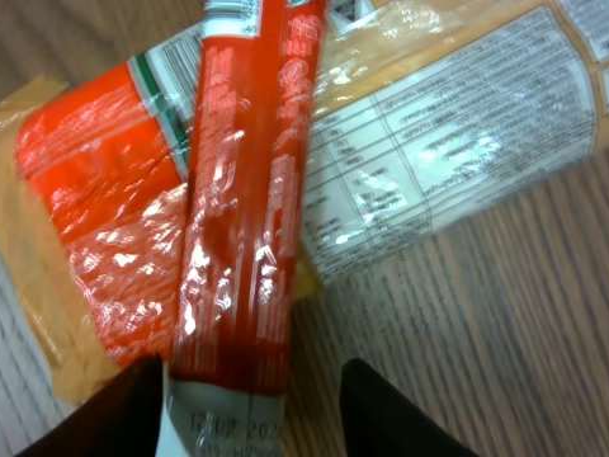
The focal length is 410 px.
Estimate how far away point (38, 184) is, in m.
0.111
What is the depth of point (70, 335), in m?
0.111
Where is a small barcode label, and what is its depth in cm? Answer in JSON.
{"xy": [240, 26], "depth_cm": 9.5}
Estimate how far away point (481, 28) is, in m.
0.101
